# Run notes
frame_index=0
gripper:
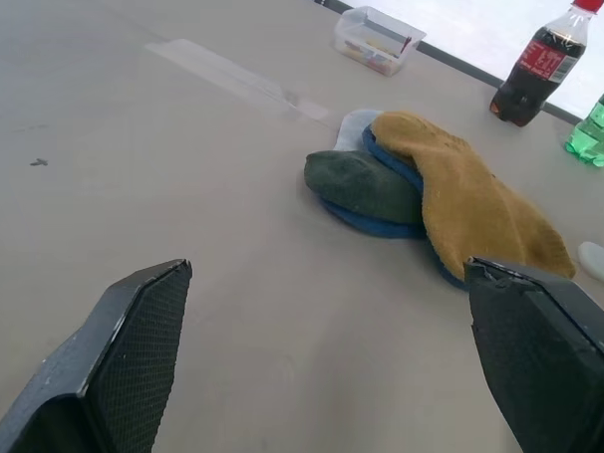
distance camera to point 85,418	5.5 centimetres
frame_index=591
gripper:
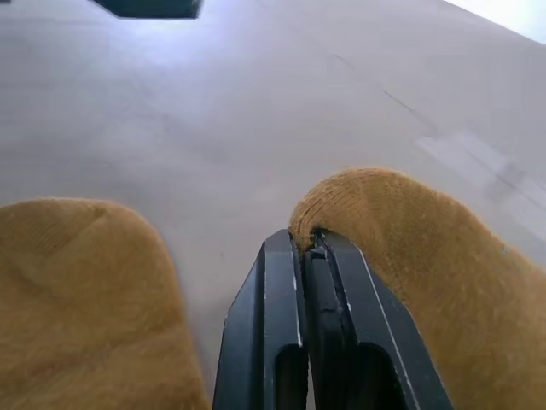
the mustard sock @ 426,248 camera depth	10.3 centimetres
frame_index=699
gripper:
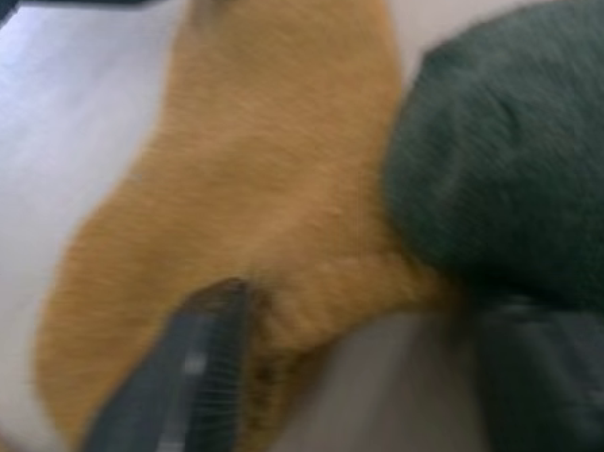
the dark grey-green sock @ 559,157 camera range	7.3 centimetres
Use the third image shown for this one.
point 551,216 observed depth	7.3 centimetres
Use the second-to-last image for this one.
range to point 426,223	10.5 centimetres
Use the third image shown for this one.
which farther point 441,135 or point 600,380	Point 441,135
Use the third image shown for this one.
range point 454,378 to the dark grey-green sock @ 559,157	4.3 centimetres
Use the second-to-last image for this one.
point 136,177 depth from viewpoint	16.7 centimetres
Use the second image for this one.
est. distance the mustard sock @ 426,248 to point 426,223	0.8 centimetres
